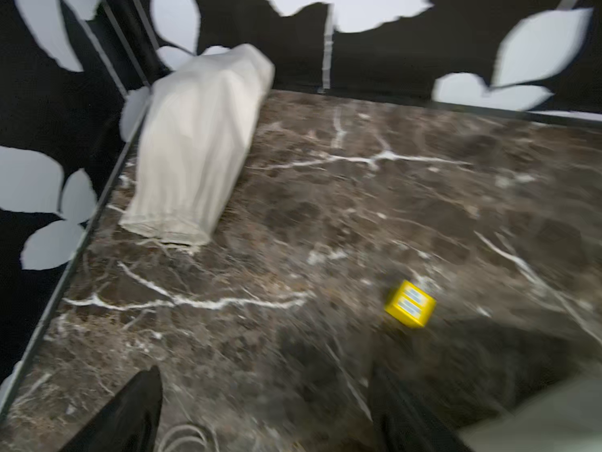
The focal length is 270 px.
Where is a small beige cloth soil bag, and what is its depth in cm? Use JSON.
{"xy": [206, 100], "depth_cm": 29.6}
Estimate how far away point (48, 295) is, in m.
0.36
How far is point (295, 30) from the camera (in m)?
0.37
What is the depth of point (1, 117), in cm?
28.0
